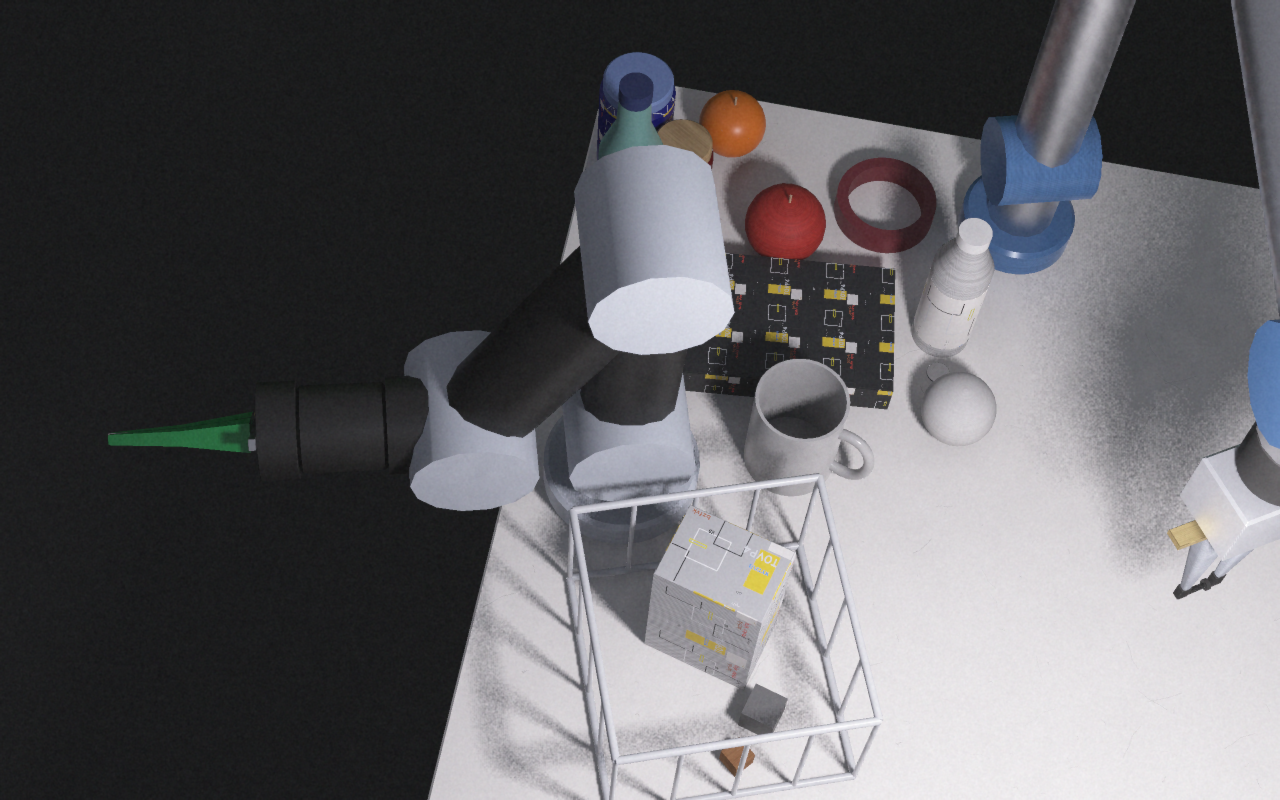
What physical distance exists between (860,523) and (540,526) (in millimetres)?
288

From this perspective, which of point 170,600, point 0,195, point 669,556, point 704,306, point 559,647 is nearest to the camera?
point 704,306

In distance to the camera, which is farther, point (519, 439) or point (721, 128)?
point (721, 128)

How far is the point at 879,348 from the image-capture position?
1.760 meters

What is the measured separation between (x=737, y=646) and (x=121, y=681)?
1133 mm

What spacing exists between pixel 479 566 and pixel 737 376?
2.806 ft

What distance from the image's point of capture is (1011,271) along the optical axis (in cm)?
184.1

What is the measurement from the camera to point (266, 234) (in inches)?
107.96

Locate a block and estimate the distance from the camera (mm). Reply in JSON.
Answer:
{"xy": [734, 758], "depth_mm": 1574}

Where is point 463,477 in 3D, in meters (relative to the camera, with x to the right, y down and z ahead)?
(-0.146, 0.064, 1.562)

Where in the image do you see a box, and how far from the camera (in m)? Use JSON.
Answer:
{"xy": [717, 596], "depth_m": 1.503}

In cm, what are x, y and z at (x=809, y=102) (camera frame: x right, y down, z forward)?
(26.0, -45.7, 290.8)

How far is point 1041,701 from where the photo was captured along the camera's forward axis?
5.357 feet

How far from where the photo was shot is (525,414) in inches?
59.70

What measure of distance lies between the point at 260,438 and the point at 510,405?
0.209m

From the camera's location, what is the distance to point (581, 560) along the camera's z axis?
1.522 metres

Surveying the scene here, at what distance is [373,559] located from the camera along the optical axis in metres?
2.500

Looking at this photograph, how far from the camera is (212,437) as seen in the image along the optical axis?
1556 millimetres

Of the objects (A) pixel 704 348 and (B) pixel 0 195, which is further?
(B) pixel 0 195
